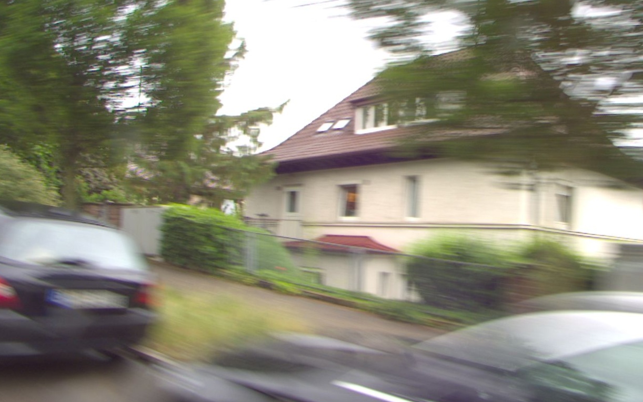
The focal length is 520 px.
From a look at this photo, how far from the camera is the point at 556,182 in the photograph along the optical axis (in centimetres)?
410

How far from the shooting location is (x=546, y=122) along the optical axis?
397cm

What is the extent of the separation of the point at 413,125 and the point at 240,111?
47.3 feet

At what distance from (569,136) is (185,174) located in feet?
45.3

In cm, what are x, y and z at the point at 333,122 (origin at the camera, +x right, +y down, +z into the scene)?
(56, -302, 2145)

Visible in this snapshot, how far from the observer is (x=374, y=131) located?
60.8 feet

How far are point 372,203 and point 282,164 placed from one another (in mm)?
4319

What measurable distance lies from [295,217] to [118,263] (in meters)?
14.7

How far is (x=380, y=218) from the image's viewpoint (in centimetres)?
1637

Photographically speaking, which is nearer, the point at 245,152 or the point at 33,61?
the point at 33,61

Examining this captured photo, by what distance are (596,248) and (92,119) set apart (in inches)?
551

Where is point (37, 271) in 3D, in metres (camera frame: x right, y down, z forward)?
(-2.26, 0.56, 4.47)

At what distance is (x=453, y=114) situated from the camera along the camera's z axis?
4643 mm

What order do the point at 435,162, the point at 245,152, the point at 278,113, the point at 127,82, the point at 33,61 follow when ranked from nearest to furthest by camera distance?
the point at 33,61, the point at 127,82, the point at 435,162, the point at 245,152, the point at 278,113

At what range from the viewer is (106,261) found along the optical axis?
18.1 feet

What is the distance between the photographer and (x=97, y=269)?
525cm

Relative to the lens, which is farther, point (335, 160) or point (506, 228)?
point (335, 160)

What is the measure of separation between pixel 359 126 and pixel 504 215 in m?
7.68

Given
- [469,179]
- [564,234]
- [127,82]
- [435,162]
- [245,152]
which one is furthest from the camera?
[245,152]

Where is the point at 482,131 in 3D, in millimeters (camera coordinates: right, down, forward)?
(1753, -727, 5542)

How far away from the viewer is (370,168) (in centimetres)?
1696

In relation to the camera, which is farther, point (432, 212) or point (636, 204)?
point (636, 204)

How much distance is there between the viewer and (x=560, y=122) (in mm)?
4087
